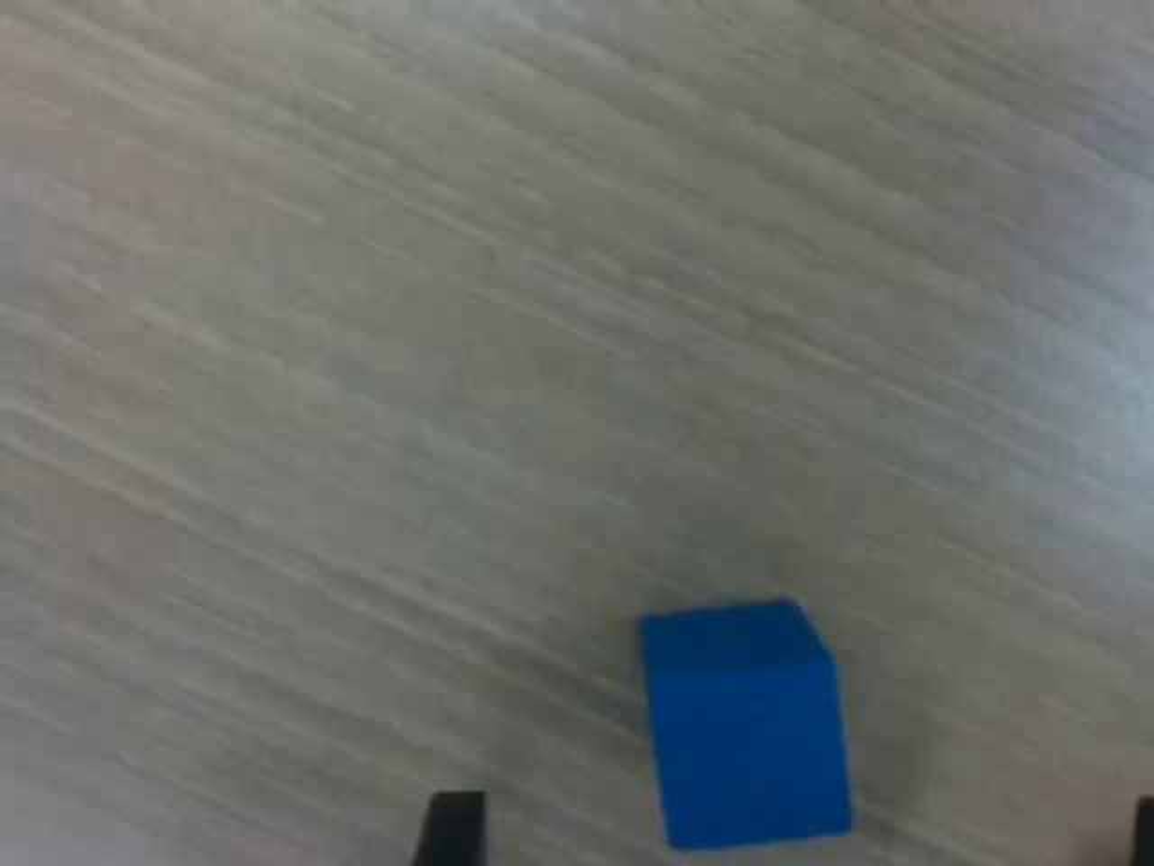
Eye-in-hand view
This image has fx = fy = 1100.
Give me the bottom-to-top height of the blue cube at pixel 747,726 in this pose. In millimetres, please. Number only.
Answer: 28
